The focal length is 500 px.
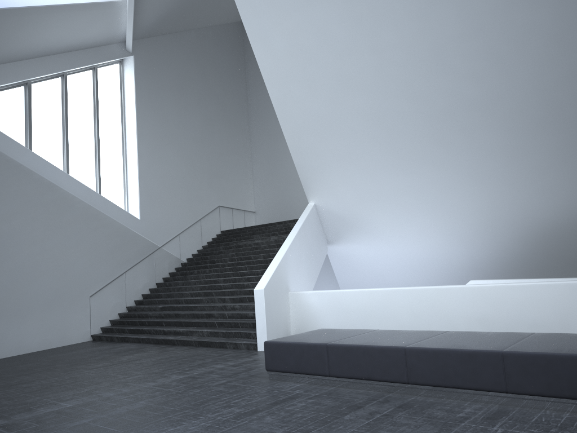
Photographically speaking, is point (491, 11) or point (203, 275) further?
point (203, 275)

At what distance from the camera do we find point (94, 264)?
49.2 feet

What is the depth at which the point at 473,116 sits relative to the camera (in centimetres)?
1018

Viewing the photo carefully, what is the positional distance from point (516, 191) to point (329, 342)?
21.8 ft

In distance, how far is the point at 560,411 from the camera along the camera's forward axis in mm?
4974

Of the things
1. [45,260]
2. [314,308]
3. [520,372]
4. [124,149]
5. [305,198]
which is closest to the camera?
[520,372]

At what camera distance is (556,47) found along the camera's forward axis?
323 inches

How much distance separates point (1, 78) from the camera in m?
12.8

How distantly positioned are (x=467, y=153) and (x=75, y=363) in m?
9.47

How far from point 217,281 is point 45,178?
5.68 metres

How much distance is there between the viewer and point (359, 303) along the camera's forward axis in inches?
427

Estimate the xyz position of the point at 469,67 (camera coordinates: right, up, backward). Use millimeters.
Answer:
(3390, 2779, -9352)

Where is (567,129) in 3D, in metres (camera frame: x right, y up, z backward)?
(5.19, 1.62, -9.30)

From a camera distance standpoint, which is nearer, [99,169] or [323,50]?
[323,50]

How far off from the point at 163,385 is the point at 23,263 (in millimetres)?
7325

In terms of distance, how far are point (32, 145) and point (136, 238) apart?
4.36m

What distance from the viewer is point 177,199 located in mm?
19129

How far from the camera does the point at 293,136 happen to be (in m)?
13.9

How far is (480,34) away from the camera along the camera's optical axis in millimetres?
8726

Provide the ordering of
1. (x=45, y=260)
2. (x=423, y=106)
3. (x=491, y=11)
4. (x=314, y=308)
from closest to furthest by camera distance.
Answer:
(x=491, y=11) < (x=423, y=106) < (x=314, y=308) < (x=45, y=260)

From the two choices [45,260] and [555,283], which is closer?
[555,283]

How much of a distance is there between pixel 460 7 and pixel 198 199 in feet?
45.8

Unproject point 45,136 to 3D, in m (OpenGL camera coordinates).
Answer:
(-7.10, 2.33, -14.59)
